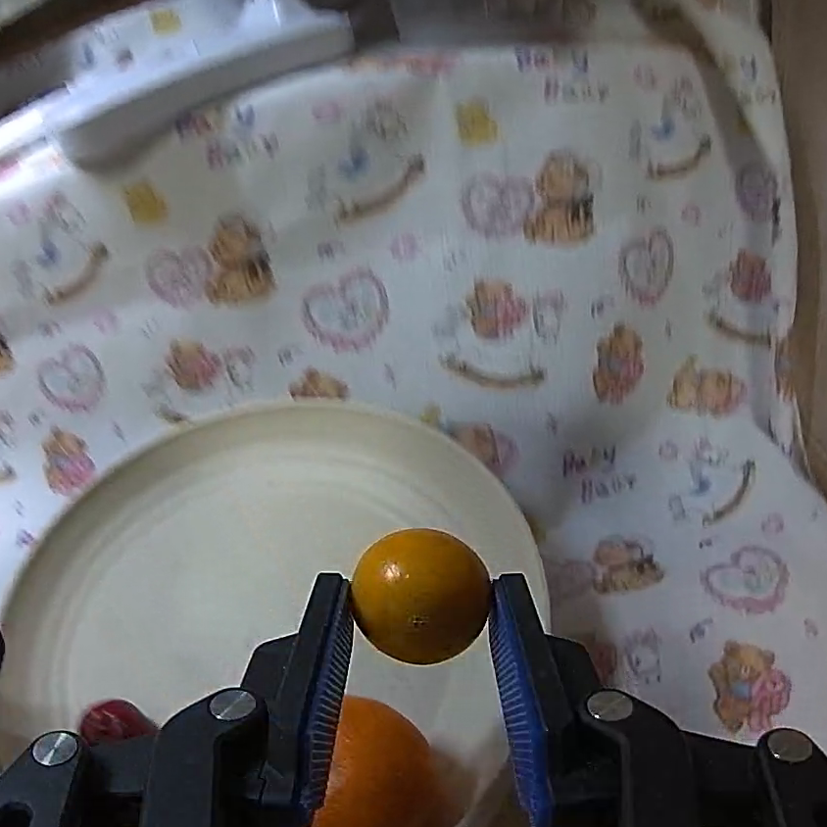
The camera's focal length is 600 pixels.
Could you tell me the width of the small yellow-orange citrus at (421, 596)? Use centimeters.
2.7 centimetres

Which is the closer of the two, the tangerine at (358, 795) or the small red fruit at (113, 723)?
The tangerine

Find the real distance, not the image one, between the small yellow-orange citrus at (421, 596) and the tangerine at (358, 795). Use centimeters.
5.1 centimetres

Please tell me the depth of the small yellow-orange citrus at (421, 596) as seen from the camera. Use centimeters.
11.0 centimetres

